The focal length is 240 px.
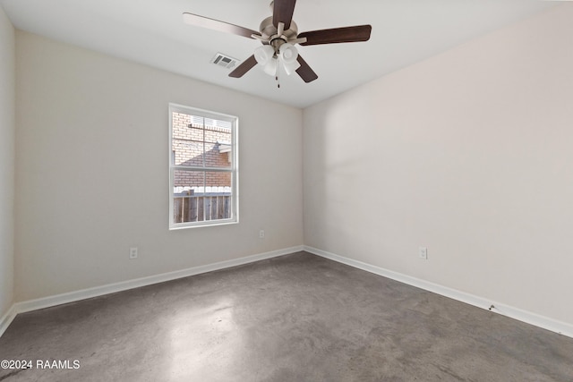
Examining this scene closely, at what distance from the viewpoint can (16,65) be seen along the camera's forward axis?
7.22 feet

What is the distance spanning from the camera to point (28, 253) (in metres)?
2.24

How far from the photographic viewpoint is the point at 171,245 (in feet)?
9.93

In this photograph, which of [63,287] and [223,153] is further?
[223,153]

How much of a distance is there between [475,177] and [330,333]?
6.72 feet

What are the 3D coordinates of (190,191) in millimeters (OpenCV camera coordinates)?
(-1333, 12, 3281)

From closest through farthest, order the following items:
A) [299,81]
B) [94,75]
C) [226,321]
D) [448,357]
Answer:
1. [448,357]
2. [226,321]
3. [94,75]
4. [299,81]

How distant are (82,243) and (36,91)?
155 cm

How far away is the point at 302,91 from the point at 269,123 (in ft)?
2.44

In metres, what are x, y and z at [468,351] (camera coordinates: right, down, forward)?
(1.30, 1.14, 1.69)

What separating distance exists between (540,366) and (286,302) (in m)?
1.87

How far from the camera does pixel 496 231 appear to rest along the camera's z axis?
7.36 ft

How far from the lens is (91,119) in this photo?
2529mm

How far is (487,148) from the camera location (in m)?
2.29

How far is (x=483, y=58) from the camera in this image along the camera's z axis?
230 centimetres

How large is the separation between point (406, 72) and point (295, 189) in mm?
2417

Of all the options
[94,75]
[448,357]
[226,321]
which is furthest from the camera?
[94,75]

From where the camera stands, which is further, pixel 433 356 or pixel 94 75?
pixel 94 75

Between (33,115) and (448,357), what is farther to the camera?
(33,115)

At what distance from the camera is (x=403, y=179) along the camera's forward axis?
295cm

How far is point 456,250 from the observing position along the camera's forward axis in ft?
8.23

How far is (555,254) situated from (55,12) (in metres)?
4.64

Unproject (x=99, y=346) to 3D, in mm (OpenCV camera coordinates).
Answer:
(-1365, 1139, 1733)
